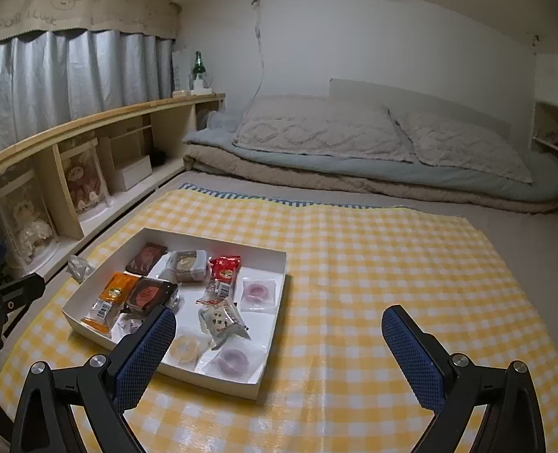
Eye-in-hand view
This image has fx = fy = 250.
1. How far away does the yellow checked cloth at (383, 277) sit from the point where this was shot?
About 44.8 cm
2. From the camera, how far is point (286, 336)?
About 33.9 cm
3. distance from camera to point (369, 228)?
About 59.7 cm
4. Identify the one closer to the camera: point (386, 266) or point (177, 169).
Point (386, 266)
